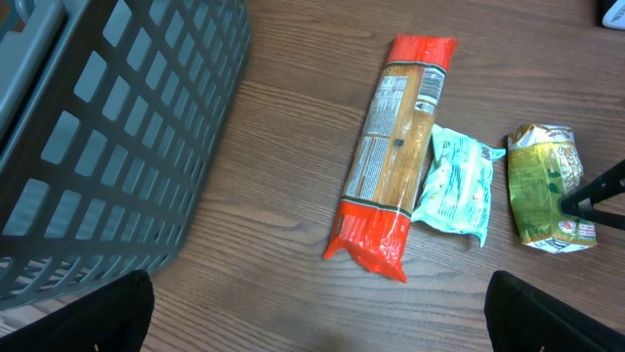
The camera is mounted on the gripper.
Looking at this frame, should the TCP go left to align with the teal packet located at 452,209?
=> no
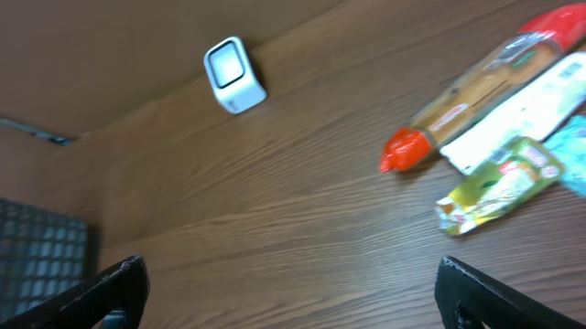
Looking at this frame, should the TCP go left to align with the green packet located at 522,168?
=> no
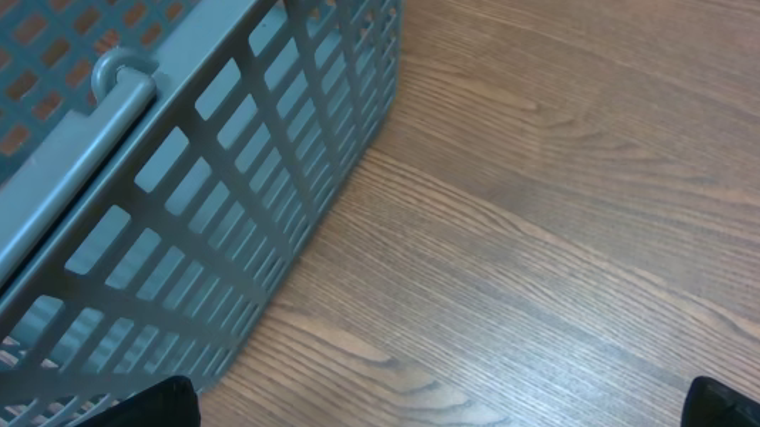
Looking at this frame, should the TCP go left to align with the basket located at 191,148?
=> yes
